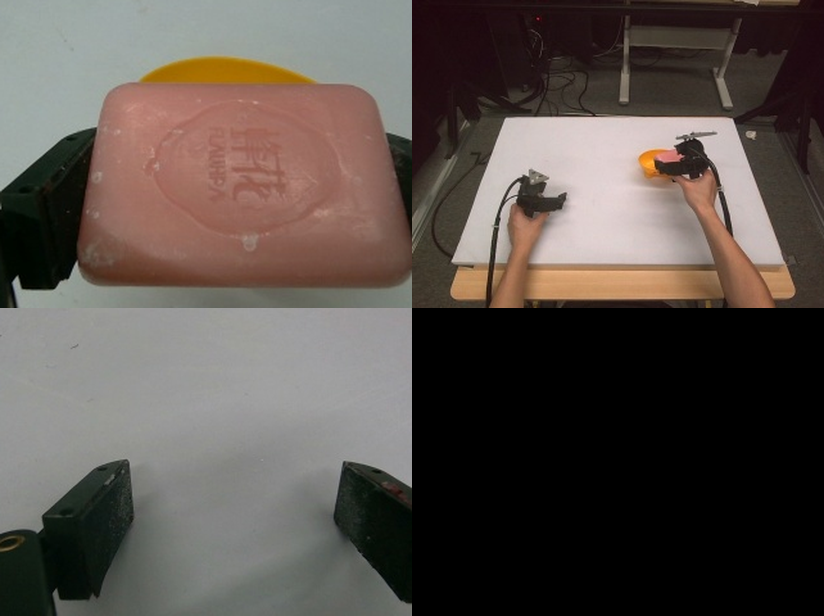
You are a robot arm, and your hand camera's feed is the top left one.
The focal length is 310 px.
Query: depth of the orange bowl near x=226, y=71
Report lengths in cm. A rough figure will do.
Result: 17 centimetres
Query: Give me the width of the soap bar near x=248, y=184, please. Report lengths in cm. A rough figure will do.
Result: 5 centimetres
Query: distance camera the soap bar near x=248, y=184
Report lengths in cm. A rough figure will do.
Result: 7 centimetres
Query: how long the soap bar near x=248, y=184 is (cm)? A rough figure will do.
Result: 7 centimetres
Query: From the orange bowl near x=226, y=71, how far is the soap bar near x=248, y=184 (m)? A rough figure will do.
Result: 0.11 metres
